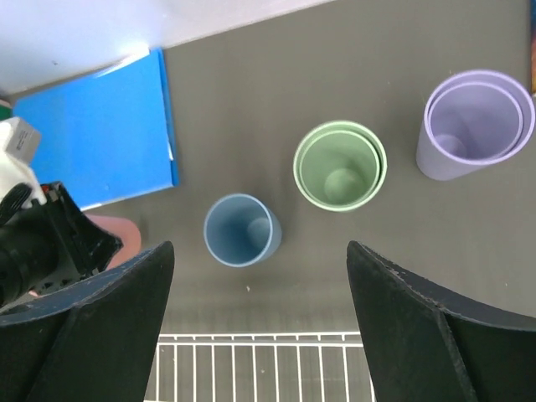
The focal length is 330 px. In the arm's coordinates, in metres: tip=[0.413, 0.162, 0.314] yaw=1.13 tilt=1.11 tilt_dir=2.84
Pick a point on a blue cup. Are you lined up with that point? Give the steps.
Blue cup: pixel (243, 229)
Spot straight below the gripper: (323, 266)
Offset right in the image ≈ -0.105 m
Offset up in the image ≈ 0.050 m
Image right, in the arm's axes = (cos(yaw), sin(yaw)) = (cos(1.13), sin(1.13)) = (0.427, 0.904)
Image up, in the arm's axes = (-sin(yaw), cos(yaw)) = (-0.904, 0.427)
Move = offset right × image right + offset up × image up = -0.105 × (0.427, 0.904) + 0.050 × (-0.904, 0.427) = (-0.090, -0.074) m
Goal = tip + move = (0.413, 0.162) + (-0.090, -0.074) = (0.323, 0.088) m
Length of the move = √((-0.090)² + (-0.074)²) = 0.117 m
Lined up (within 0.02 m)? 0.117 ≥ 0.02, so no
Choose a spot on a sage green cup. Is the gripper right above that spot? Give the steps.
Sage green cup: pixel (339, 158)
Spot straight below the gripper: (323, 266)
Offset right in the image ≈ 0.028 m
Offset up in the image ≈ 0.129 m
Image right, in the arm's axes = (cos(yaw), sin(yaw)) = (cos(1.13), sin(1.13)) = (0.427, 0.904)
Image up, in the arm's axes = (-sin(yaw), cos(yaw)) = (-0.904, 0.427)
Move = offset right × image right + offset up × image up = 0.028 × (0.427, 0.904) + 0.129 × (-0.904, 0.427) = (-0.105, 0.080) m
Goal = tip + move = (0.413, 0.162) + (-0.105, 0.080) = (0.308, 0.242) m
Length of the move = √((-0.105)² + 0.080²) = 0.132 m
Lined up (within 0.02 m)? 0.132 ≥ 0.02, so no
